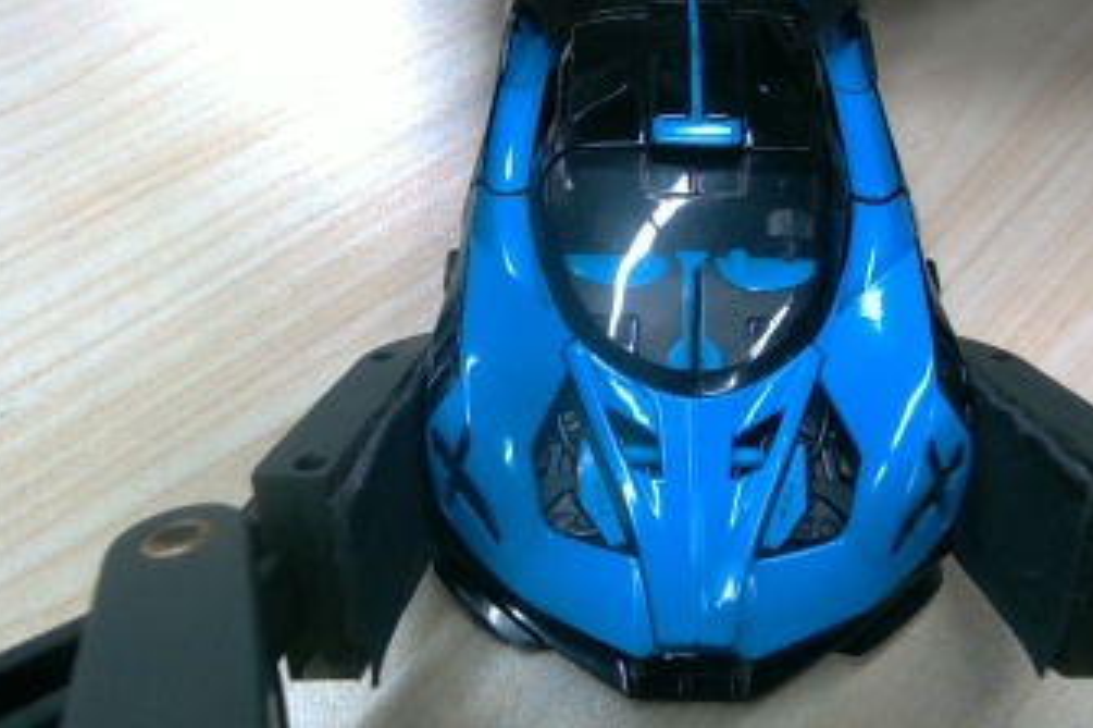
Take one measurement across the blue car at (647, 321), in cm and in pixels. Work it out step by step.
Physical size ~ 5.8 cm
Edge pixels: (442, 321), (944, 321)
Size in pixels = 944 - 442 = 502 px
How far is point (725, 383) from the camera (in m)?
0.08
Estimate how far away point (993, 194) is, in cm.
13.3
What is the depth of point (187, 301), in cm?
12.1
